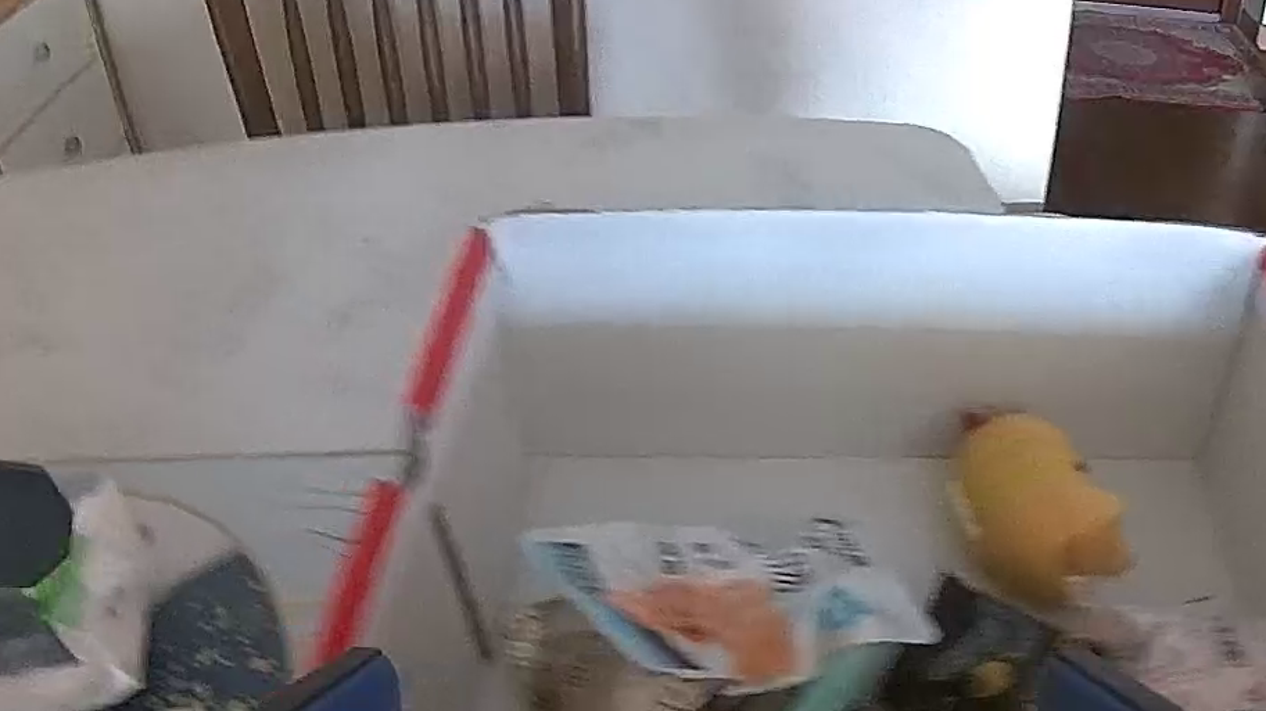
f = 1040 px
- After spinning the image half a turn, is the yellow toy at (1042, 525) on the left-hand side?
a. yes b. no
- a.
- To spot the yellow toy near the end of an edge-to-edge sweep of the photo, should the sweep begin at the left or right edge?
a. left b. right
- a.
